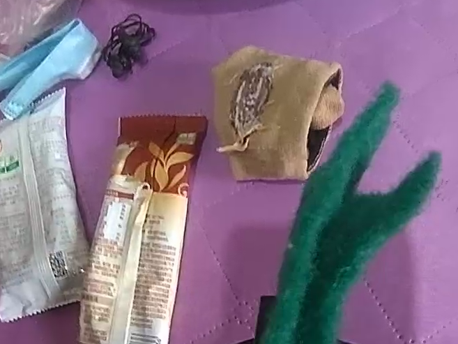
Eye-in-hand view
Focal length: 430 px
### If a scanner bar swept this photo starting at its right side, which would it pass over later, the pouch seen at (273, 118) or the snack packet seen at (134, 243)?
The snack packet.

### To line the pouch seen at (273, 118) up vertically with the snack packet seen at (134, 243) in the picture, must the pouch seen at (273, 118) slide to the left?
Yes.

